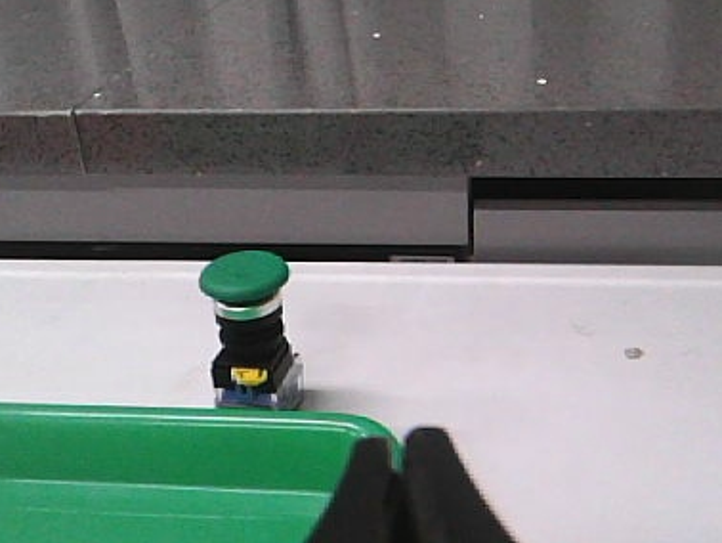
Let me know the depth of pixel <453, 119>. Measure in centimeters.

50.9 centimetres

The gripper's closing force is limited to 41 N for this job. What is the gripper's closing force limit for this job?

The closing force limit is 41 N.

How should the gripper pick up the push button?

Grip it gently around its narrow middle and lift straight up, without pressing down on the cap.

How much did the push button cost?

Can't tell from the photo.

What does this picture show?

A push button with a green mushroom-shaped cap stands on a white surface behind a green tray, with a speckled grey countertop in the background and dark gripper fingers at the bottom.

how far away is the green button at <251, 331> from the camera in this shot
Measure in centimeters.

40.1 centimetres

